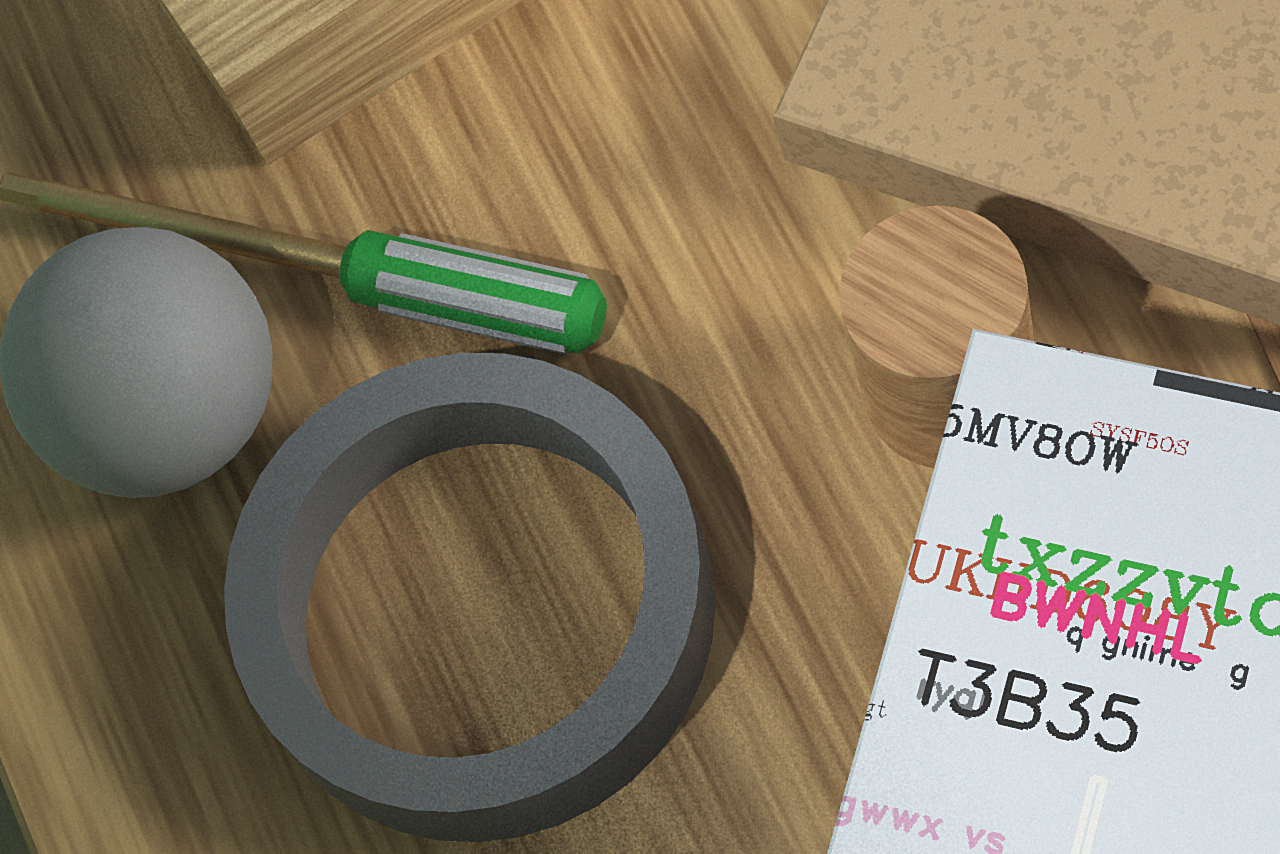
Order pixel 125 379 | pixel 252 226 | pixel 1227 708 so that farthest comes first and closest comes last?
1. pixel 252 226
2. pixel 125 379
3. pixel 1227 708

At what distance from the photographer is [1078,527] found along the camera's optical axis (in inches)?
24.27

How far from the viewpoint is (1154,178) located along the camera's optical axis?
2.259 ft

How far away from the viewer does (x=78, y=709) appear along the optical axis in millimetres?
709

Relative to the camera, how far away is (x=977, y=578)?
0.616 m

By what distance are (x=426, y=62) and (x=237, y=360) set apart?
0.100 meters

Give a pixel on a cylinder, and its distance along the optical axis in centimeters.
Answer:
(926,316), 65.7 centimeters

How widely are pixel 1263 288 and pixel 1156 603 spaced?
0.101 m

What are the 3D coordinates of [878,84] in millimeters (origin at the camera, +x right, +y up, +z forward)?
(50, 72, 706)

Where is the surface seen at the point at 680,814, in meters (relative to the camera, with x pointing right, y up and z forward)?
(0.008, -0.078, 0.681)

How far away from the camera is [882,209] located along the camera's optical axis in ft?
2.371

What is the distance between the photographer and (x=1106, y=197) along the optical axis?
68.9 cm

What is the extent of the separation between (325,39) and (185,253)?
62 mm

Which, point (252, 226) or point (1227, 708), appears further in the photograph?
point (252, 226)

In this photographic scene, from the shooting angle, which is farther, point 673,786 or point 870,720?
point 673,786

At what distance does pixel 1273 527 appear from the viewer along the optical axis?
24.04 inches

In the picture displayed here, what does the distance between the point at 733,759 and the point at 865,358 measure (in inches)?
3.47

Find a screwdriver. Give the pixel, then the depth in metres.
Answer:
(373, 268), 0.718 metres

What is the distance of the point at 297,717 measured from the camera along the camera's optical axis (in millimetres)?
675
